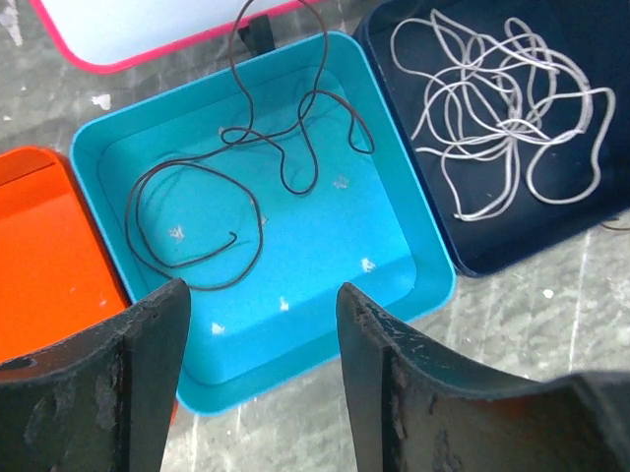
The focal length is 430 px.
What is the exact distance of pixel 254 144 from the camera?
0.299m

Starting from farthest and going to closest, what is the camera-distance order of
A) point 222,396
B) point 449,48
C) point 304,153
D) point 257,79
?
point 449,48 > point 304,153 > point 257,79 > point 222,396

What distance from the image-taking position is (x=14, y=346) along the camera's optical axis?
0.266m

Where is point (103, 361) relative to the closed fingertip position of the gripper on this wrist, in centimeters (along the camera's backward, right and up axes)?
(7.2, -2.1, -0.5)

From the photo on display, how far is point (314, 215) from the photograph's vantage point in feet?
1.010

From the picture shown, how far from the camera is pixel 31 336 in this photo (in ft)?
0.879

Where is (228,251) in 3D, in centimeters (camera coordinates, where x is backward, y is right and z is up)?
(-29.5, -6.1, -1.1)

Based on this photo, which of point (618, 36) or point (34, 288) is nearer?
point (34, 288)

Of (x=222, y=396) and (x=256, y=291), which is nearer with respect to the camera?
(x=222, y=396)

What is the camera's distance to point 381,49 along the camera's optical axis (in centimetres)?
31.8

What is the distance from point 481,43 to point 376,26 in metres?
0.087

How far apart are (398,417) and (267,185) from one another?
241mm

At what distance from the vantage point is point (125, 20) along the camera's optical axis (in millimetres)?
248

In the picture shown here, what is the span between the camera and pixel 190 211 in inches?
11.40

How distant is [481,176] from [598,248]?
0.117 metres

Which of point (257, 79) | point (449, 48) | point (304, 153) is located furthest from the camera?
point (449, 48)

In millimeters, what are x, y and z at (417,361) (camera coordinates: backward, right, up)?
(-81, 19, -23)

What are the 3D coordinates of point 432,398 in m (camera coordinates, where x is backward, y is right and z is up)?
(-0.059, 0.016, -0.022)

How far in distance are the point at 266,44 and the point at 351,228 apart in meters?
0.138

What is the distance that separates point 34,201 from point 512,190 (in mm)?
346

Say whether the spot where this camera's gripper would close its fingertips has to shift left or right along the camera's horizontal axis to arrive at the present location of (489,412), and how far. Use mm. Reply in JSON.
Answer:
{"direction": "right", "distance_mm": 37}

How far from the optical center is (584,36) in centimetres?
33.5

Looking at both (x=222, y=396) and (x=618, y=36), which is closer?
(x=222, y=396)

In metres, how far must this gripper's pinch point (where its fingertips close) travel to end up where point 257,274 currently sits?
0.153

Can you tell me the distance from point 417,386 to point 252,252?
9.48 inches

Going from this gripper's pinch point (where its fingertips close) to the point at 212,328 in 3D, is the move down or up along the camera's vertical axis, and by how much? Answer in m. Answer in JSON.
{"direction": "down", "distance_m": 0.047}

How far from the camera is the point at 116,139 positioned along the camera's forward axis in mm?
272
